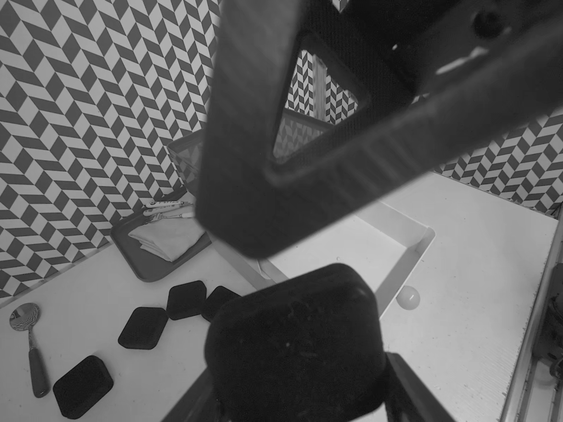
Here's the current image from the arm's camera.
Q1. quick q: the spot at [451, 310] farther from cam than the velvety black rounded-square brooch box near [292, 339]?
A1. yes

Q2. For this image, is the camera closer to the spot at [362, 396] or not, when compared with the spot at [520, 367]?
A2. yes

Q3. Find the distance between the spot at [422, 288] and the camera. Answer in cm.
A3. about 39.2 centimeters

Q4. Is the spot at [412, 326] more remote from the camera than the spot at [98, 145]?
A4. no

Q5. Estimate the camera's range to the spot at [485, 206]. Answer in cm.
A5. about 51.1 centimeters

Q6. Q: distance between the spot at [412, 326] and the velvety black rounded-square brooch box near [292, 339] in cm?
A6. about 37.0 centimeters

